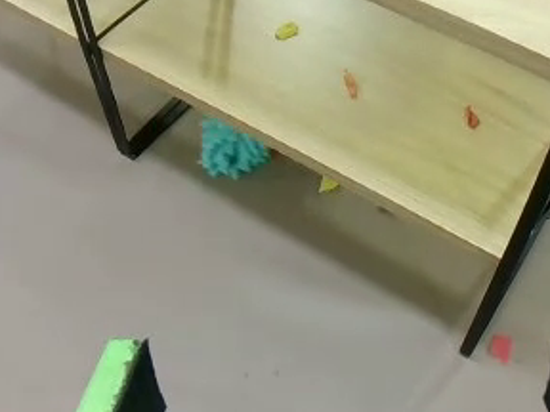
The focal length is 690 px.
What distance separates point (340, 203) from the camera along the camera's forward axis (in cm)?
68.5

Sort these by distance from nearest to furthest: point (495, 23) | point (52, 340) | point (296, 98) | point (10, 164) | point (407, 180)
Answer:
point (495, 23)
point (407, 180)
point (296, 98)
point (52, 340)
point (10, 164)

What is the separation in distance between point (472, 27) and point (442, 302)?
0.341 m

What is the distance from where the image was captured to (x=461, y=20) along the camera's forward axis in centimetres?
33.3

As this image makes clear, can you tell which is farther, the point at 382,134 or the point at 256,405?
the point at 256,405

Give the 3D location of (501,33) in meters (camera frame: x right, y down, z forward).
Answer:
(0.113, -0.086, 0.325)

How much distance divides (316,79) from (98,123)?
30.8 cm

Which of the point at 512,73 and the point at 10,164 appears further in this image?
the point at 10,164

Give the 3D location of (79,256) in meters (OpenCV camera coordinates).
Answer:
(-0.193, 0.051, 0.662)

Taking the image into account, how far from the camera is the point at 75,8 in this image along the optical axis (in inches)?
21.98

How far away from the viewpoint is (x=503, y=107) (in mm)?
531

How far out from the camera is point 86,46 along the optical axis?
0.595 meters

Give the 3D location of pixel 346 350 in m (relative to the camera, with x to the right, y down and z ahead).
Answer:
(0.062, 0.127, 0.596)

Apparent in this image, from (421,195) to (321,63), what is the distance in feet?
0.505

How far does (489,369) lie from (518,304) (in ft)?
0.240

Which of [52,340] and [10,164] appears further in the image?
[10,164]

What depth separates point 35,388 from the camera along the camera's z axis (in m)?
0.586

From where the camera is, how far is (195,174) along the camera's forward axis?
2.333ft

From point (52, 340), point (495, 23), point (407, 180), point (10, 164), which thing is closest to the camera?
point (495, 23)

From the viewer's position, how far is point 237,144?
27.29 inches

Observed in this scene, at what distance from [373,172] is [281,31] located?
0.173m

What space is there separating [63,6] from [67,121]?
165 millimetres

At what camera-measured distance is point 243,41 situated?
59.0 centimetres
